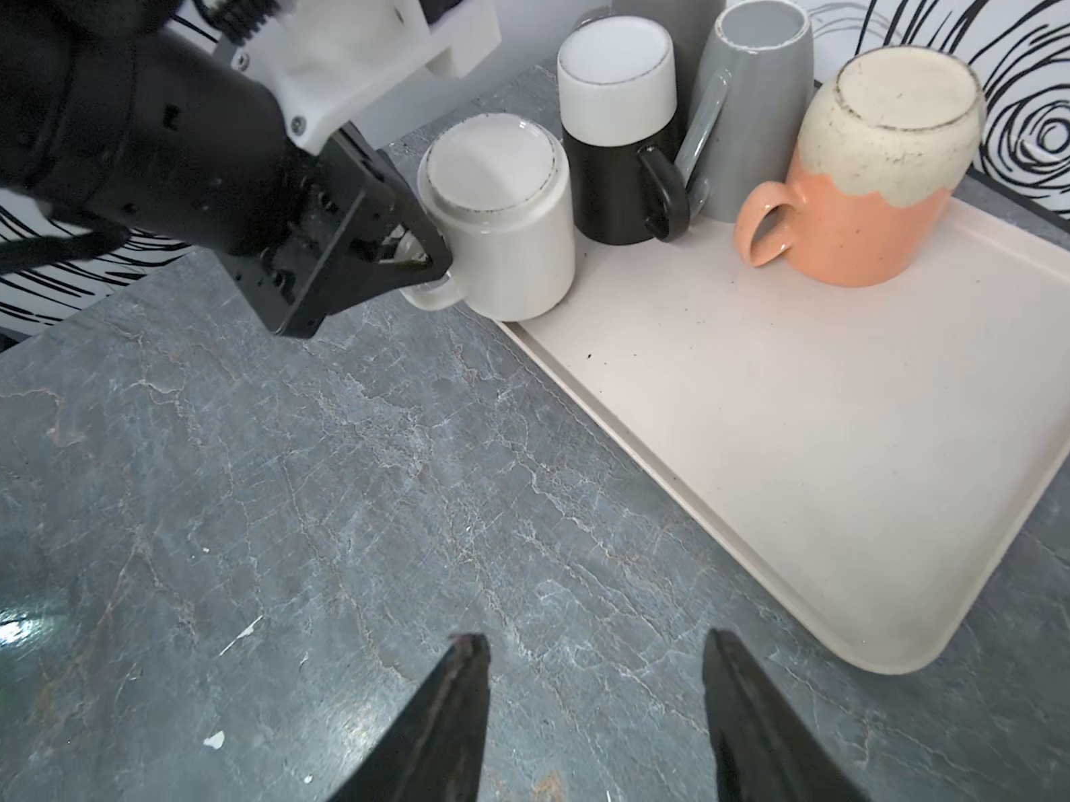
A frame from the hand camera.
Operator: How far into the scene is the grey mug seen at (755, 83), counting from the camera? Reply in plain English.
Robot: The grey mug seen at (755, 83) is at a depth of 0.258 m.
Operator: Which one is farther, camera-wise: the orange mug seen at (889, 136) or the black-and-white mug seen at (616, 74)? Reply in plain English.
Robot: Between the black-and-white mug seen at (616, 74) and the orange mug seen at (889, 136), the one that lies farther from the camera is the black-and-white mug.
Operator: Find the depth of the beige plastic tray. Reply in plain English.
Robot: The distance between the camera and the beige plastic tray comes out to 0.253 m.
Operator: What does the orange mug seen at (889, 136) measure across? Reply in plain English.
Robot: The width of the orange mug seen at (889, 136) is 0.088 m.
